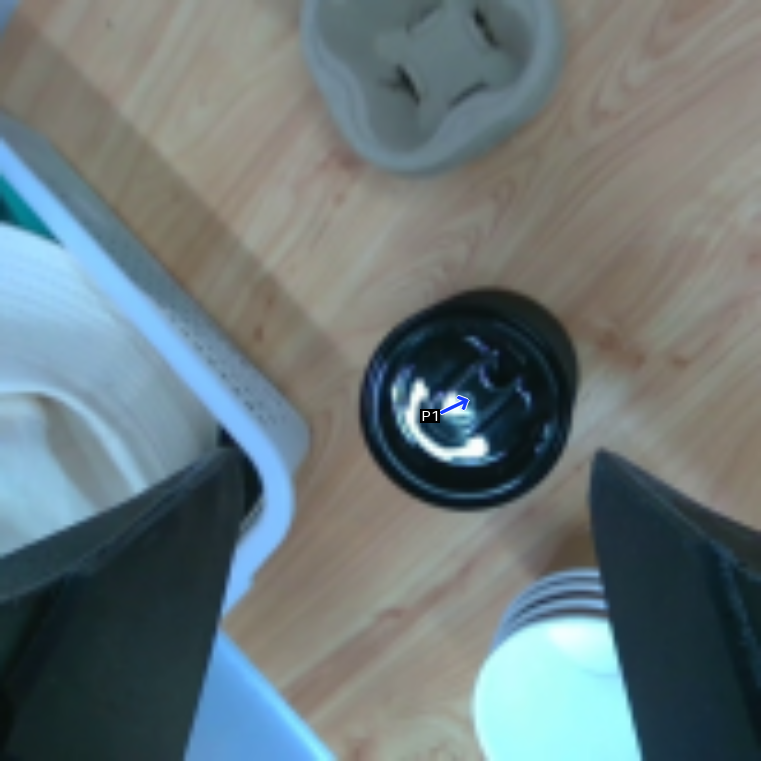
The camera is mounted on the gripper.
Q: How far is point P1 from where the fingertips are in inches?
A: 5.9 in
